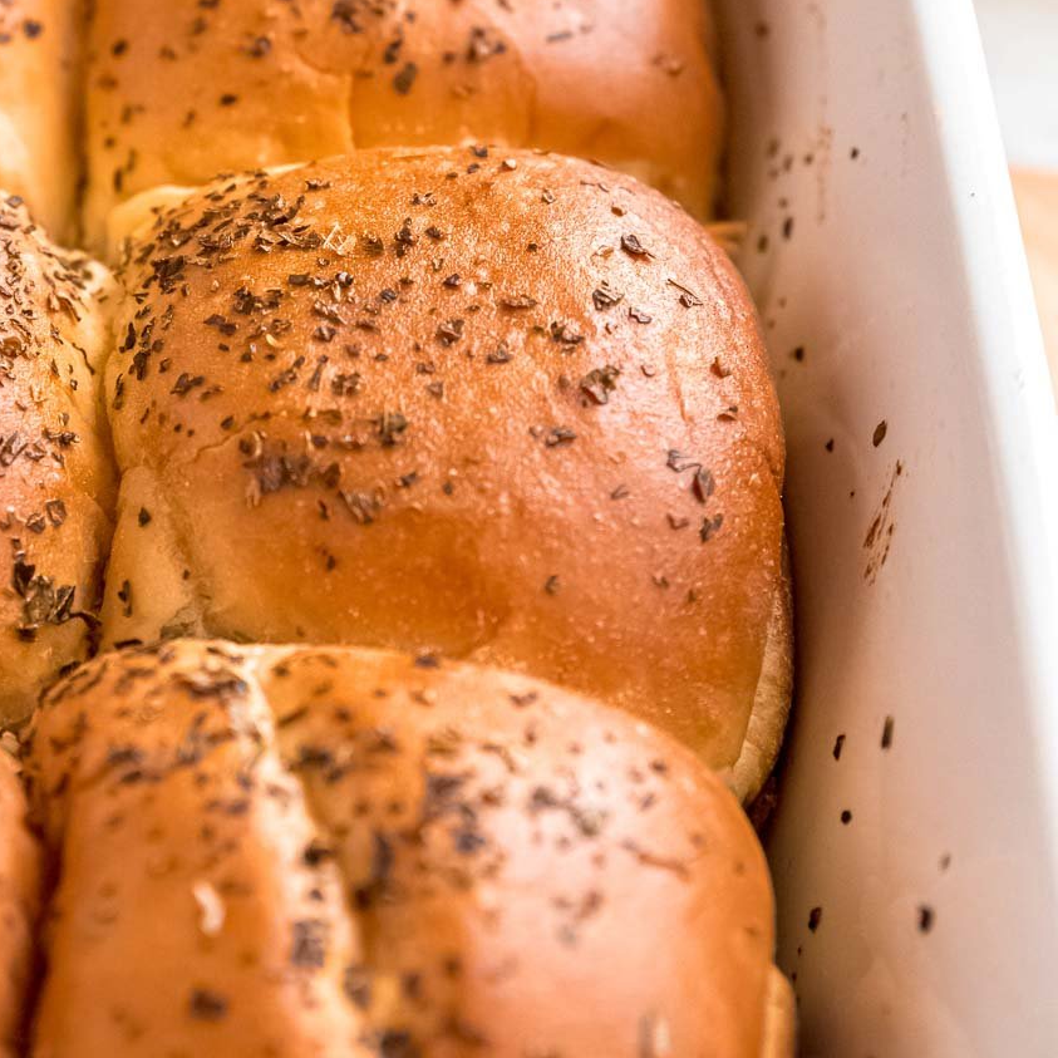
The distance from the camera to the split roll located at column 457, row 433 is 270 mm.
Seen from the camera, the spot at pixel column 513, row 191 lies at a depth of 285 mm.
distance from the split roll located at column 457, row 433 to the spot at pixel column 574, row 69 is roughly 54 mm
Relative to the camera, the spot at pixel column 672, row 55 sits at a depth of 317 mm.
The distance between the lens and the spot at pixel column 526, row 369 is 273 mm.
The distance between the lens and the spot at pixel column 574, row 69 is 310 mm.
